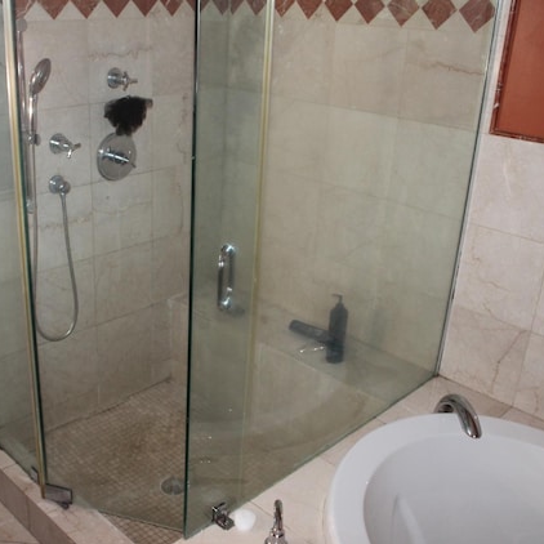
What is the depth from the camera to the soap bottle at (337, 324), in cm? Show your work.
Opposite edges: (340, 294), (333, 363)
Real size across the view ≈ 21.0 cm
Size in pixels = √((340 - 333)² + (363 - 294)²) = 69 px
Focal length ≈ 730 px
Depth = focal length · real size / size in pixels = 730 · 21.0 / 69 = 222.2 cm
